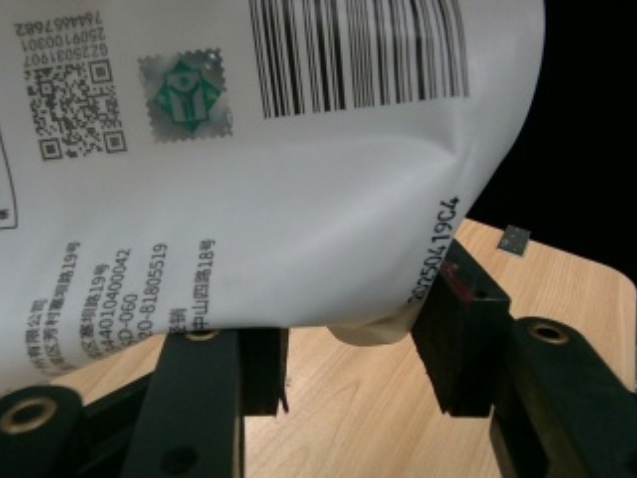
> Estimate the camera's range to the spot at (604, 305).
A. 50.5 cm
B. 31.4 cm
B
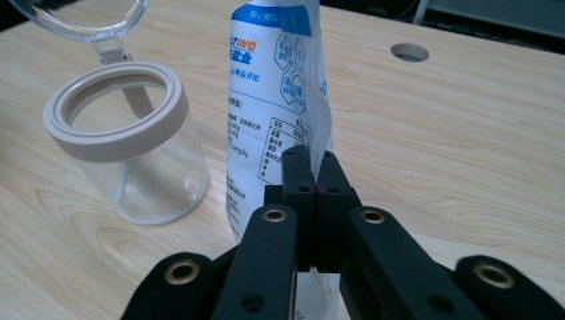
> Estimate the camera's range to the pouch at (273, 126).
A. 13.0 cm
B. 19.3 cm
A
